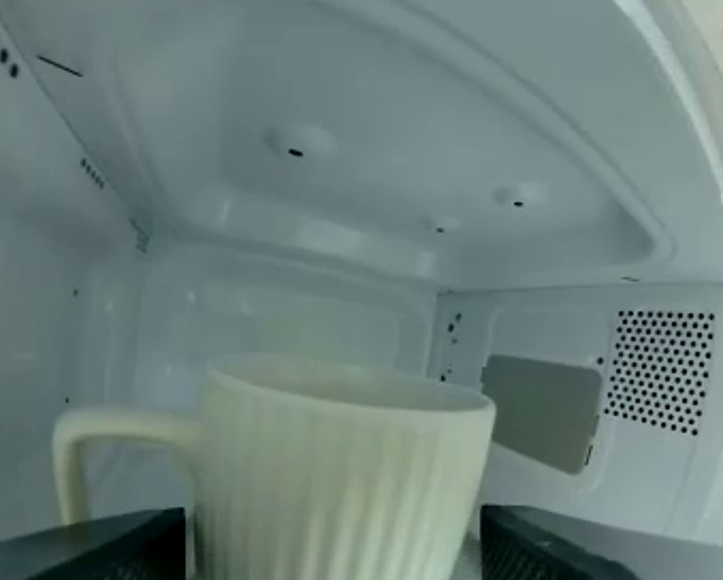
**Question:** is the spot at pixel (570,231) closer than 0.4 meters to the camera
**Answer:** Yes

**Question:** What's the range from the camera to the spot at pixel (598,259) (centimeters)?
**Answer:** Estimated at 19.0 centimeters.

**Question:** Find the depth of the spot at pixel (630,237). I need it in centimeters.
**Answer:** Looks like 15.7 centimeters.

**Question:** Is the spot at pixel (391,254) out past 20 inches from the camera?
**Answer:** No

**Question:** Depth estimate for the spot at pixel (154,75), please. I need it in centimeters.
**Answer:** I'd estimate 9.7 centimeters.

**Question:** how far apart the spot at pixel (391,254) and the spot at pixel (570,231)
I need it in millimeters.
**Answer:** I get 140 millimeters.

